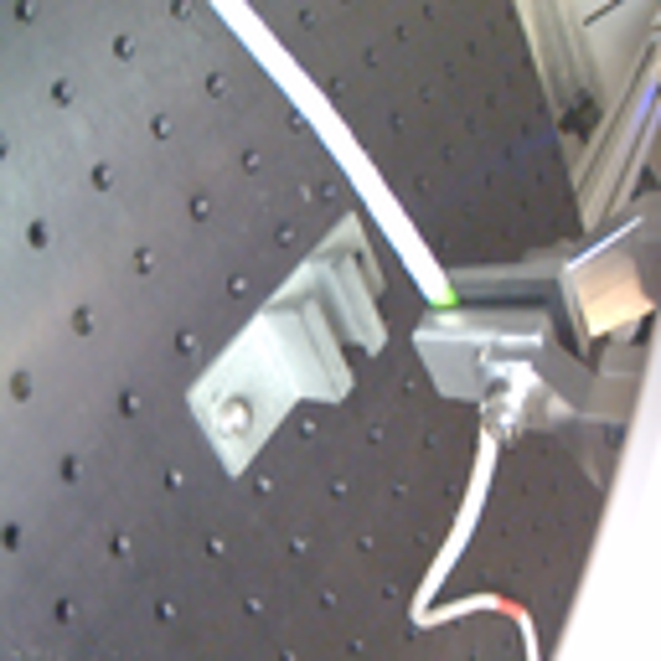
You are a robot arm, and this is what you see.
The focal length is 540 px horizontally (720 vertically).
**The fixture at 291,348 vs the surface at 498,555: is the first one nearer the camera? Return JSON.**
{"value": true}

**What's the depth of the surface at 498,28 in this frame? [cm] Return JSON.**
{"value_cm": 28.5}

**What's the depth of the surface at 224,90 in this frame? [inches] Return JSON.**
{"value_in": 7.2}

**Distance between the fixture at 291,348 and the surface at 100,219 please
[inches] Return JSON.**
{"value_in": 2.8}

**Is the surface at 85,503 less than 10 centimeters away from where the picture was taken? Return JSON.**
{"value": false}

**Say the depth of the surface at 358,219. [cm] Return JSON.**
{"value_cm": 21.9}

